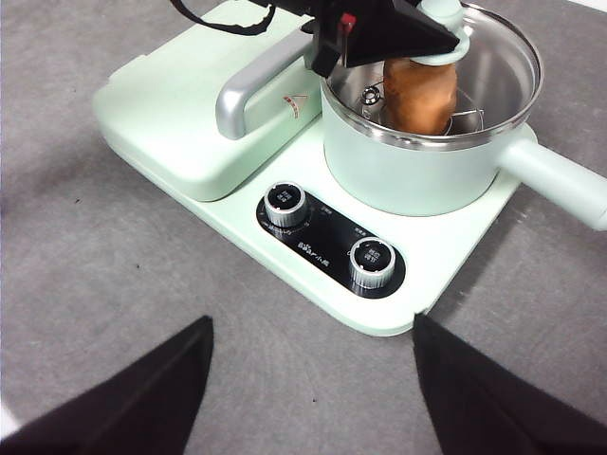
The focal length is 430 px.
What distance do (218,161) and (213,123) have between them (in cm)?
4.1

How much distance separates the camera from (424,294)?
1.030 ft

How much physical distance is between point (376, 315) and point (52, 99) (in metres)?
0.487

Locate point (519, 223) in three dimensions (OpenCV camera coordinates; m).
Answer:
(0.197, -0.003, 0.408)

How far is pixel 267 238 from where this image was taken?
34.2 centimetres

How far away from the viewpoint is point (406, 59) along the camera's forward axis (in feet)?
1.003

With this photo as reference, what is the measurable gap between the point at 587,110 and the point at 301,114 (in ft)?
1.105

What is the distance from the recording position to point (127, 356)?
35.3 centimetres

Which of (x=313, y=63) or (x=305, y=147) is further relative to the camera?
(x=305, y=147)

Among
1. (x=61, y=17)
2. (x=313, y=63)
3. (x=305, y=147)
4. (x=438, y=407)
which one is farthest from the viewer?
(x=61, y=17)

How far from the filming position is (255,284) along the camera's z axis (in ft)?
1.258

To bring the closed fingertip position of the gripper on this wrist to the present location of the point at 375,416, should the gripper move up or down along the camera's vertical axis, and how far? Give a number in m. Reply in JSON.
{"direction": "down", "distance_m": 0.113}

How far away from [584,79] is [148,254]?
21.01 inches

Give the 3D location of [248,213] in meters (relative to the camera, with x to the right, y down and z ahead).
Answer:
(-0.053, -0.010, 0.356)

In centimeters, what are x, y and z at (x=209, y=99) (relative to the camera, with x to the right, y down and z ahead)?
(-9.2, -11.4, 38.5)

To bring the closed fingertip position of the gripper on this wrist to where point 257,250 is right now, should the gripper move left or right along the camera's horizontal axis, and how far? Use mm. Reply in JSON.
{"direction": "left", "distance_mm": 44}

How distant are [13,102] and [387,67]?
479 mm

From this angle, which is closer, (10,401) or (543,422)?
(543,422)

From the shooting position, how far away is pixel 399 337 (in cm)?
35.3

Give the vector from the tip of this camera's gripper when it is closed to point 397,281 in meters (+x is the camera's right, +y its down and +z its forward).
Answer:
(0.064, 0.011, 0.195)

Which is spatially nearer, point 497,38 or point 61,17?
point 497,38

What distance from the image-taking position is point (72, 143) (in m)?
0.491

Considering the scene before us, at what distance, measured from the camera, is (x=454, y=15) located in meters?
0.275

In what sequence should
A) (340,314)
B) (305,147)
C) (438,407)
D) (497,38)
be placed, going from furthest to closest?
(305,147) → (497,38) → (340,314) → (438,407)

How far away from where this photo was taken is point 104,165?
0.470 metres

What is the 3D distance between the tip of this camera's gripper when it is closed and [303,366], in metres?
0.235

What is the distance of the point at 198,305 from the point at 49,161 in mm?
260
